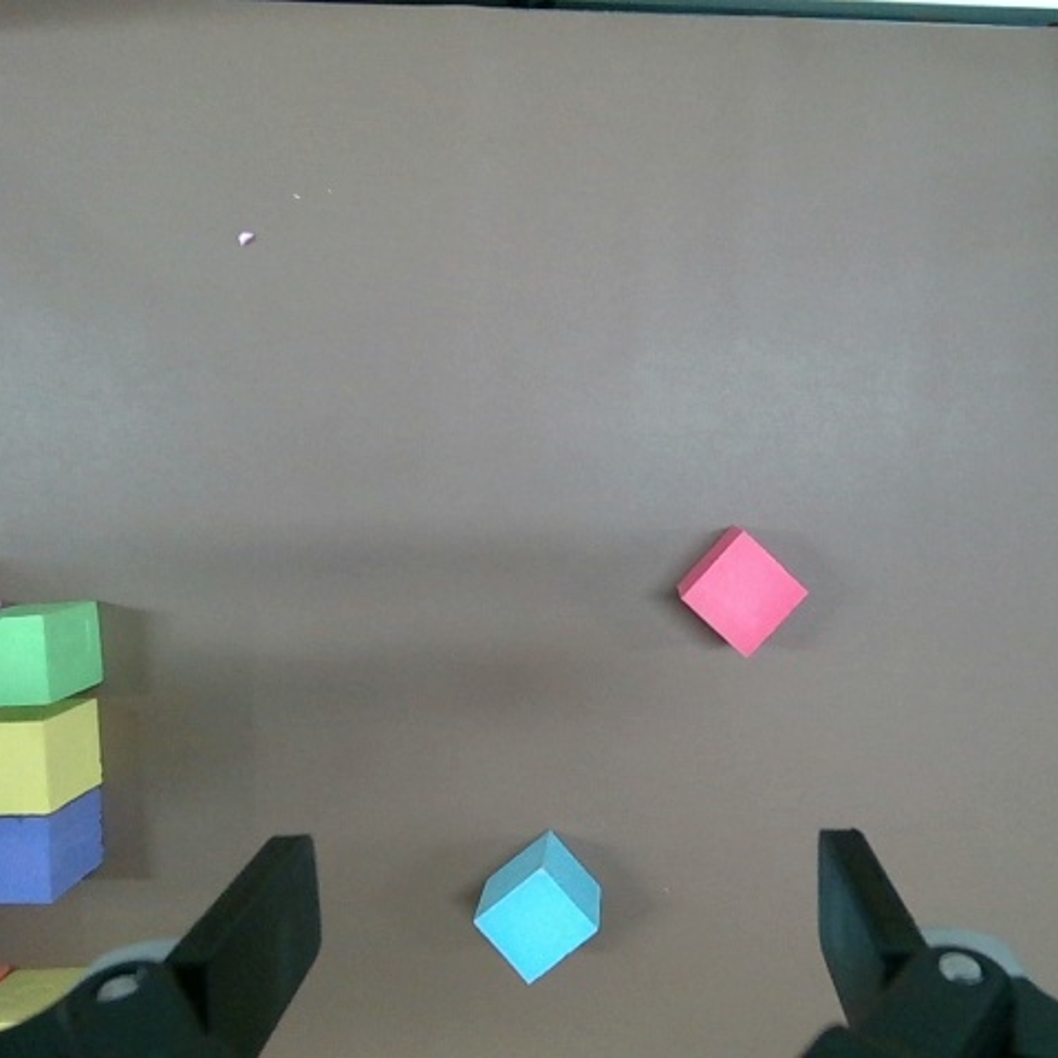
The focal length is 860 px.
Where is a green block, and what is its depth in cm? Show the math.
Pixel: (20, 655)
Opposite edges: (24, 607), (31, 704)
Size in the image = sqrt((31 - 24)^2 + (704 - 607)^2) = 97 px
Physical size: about 6.2 cm
Depth = focal length * physical size / size in the image = 860 * 6.2 / 97 = 55.0 cm
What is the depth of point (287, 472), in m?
0.60
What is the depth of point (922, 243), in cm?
59.3
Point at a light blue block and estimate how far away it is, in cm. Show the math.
Pixel: (541, 904)
Opposite edges: (494, 946), (584, 869)
Size in the image = sqrt((584 - 494)^2 + (946 - 869)^2) = 118 px
Physical size: about 7.8 cm
Depth = focal length * physical size / size in the image = 860 * 7.8 / 118 = 56.8 cm
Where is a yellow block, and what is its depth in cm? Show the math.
Pixel: (31, 759)
Opposite edges: (23, 708), (33, 813)
Size in the image = sqrt((33 - 23)^2 + (813 - 708)^2) = 105 px
Physical size: about 6.9 cm
Depth = focal length * physical size / size in the image = 860 * 6.9 / 105 = 56.5 cm
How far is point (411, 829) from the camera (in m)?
0.62
